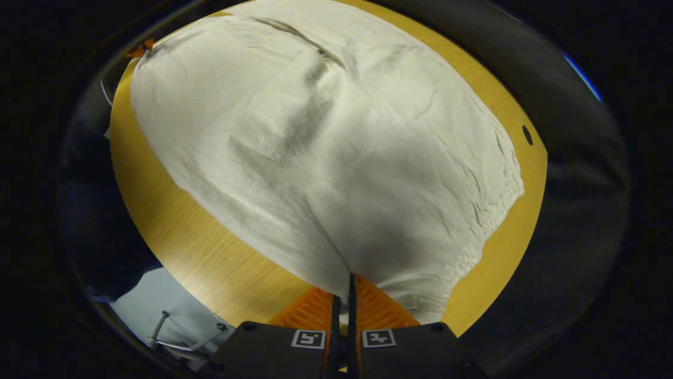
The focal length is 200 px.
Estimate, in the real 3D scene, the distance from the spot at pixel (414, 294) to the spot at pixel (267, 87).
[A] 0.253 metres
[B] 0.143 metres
[A]
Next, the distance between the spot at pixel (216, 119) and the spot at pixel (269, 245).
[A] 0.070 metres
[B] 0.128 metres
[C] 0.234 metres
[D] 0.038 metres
[B]
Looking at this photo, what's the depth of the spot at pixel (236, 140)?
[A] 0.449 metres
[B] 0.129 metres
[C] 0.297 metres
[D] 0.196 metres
[B]
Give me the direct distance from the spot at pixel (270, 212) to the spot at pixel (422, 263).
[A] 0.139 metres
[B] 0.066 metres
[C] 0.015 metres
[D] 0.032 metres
[A]
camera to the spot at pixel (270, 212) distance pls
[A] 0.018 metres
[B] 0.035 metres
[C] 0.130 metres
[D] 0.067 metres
[C]
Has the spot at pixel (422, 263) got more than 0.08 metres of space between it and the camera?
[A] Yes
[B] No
[A]
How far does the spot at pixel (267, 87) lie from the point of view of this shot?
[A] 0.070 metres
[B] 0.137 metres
[B]
